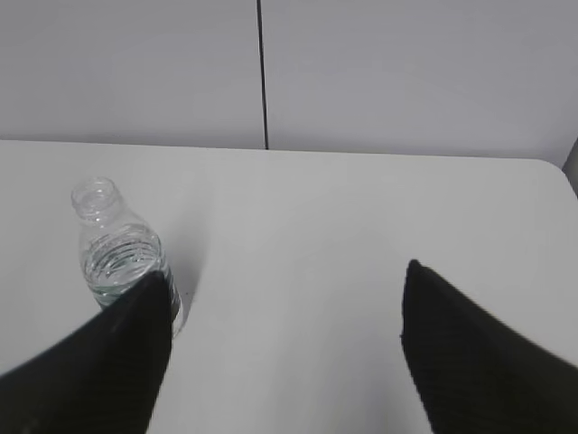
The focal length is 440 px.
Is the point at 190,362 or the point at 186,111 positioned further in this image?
the point at 186,111

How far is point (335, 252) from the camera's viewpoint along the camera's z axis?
482 millimetres

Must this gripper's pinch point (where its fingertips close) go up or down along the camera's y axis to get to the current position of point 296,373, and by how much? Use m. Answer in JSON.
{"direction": "down", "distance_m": 0.126}

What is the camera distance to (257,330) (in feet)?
1.37

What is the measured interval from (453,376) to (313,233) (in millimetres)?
410

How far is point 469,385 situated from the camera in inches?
3.27

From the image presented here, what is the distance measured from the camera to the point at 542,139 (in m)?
0.61

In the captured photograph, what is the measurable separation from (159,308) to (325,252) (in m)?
0.38

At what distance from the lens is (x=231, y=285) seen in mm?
451

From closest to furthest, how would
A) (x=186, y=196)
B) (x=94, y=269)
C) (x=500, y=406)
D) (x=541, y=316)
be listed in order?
(x=500, y=406)
(x=94, y=269)
(x=541, y=316)
(x=186, y=196)

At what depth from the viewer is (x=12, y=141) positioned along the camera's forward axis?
24.01 inches

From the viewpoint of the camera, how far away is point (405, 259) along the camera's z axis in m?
0.48

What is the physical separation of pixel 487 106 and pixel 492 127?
0.04 m

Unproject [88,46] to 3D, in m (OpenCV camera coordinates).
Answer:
(-0.244, -0.186, 0.540)

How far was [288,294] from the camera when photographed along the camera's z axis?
17.49 inches

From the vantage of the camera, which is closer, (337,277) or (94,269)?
(94,269)

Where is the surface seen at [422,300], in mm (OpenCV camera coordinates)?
(31, 24, 105)

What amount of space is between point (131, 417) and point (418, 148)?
1.938 ft

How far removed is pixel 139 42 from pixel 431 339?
531mm

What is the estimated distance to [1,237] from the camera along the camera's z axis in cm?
49.3

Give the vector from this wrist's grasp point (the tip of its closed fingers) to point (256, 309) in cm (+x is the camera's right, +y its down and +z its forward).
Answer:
(-3.3, 8.1, 31.1)

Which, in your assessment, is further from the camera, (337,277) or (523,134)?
(523,134)

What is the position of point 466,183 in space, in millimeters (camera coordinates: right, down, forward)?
(221, -21, 560)

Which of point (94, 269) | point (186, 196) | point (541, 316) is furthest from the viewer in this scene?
point (186, 196)

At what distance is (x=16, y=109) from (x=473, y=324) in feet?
2.23

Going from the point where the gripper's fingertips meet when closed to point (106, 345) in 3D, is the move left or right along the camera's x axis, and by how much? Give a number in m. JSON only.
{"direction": "left", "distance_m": 0.033}

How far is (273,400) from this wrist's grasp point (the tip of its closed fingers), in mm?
290
